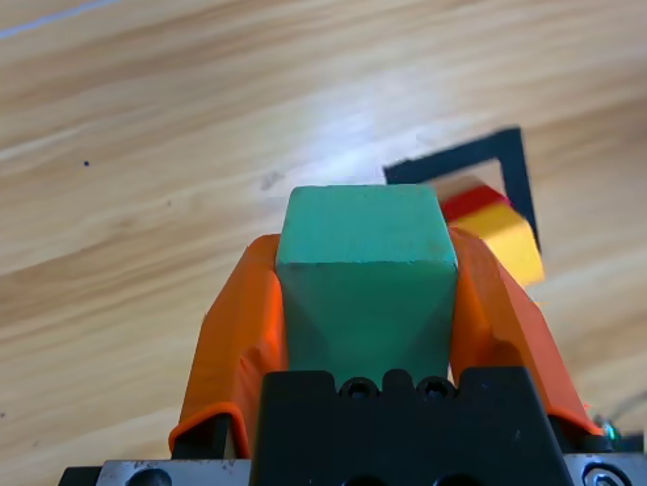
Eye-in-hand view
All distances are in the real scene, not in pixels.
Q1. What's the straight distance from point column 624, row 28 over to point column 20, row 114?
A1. 0.405m

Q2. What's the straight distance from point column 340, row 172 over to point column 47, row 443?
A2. 0.307m

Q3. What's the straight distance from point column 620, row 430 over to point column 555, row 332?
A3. 0.128m

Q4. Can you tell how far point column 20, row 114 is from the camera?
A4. 0.324m

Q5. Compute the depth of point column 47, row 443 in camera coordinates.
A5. 0.404m

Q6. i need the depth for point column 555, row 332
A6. 0.419m

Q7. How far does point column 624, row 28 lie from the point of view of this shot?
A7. 0.344m

